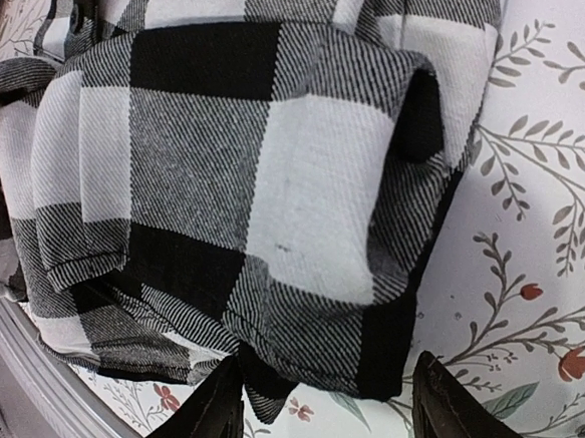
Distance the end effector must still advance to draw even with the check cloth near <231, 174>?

1.5 cm

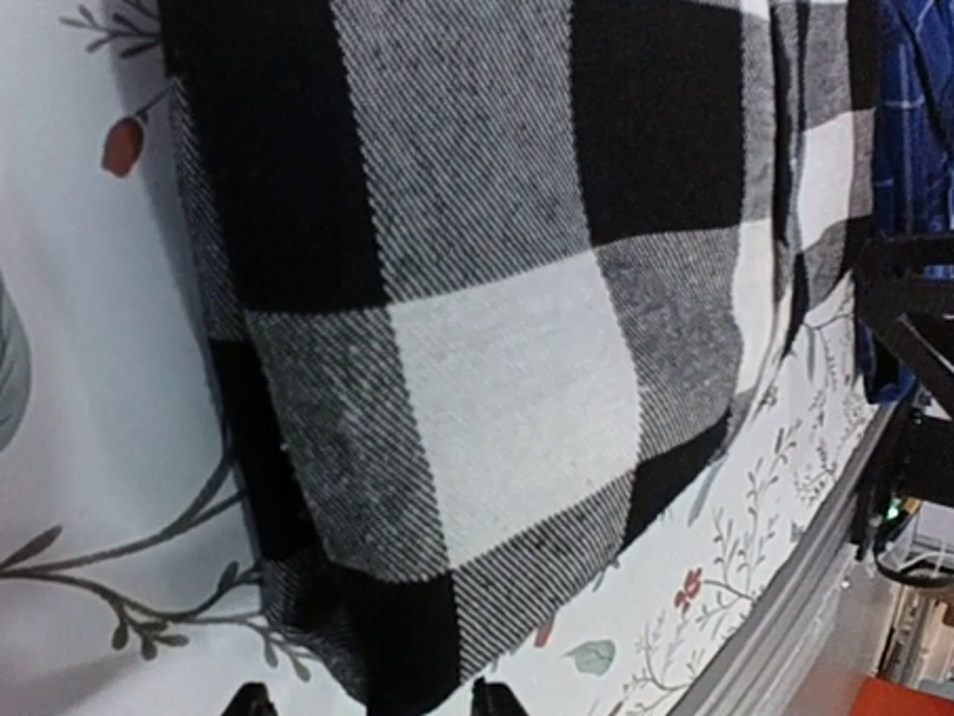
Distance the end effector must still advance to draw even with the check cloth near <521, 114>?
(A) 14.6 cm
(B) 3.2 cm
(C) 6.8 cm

(B) 3.2 cm

